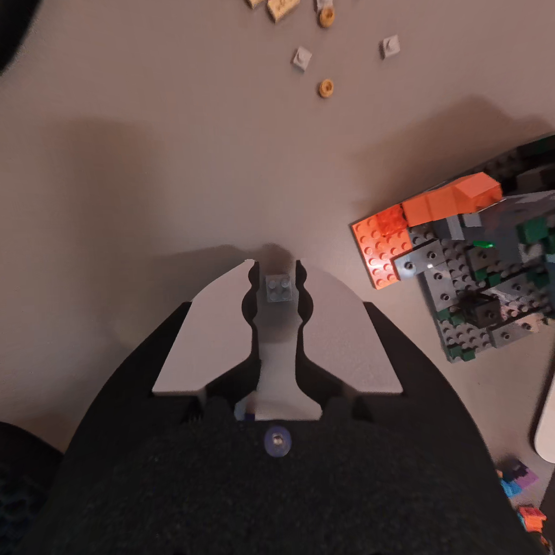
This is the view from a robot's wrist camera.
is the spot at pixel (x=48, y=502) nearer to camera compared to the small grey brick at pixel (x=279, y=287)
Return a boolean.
true
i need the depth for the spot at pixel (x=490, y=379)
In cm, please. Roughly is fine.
about 18 cm
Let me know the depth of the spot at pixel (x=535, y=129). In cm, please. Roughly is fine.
about 15 cm
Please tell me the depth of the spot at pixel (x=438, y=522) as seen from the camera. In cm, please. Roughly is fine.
about 4 cm
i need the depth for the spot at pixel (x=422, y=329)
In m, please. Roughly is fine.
about 0.17 m
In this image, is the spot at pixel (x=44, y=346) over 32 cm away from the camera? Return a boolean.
false
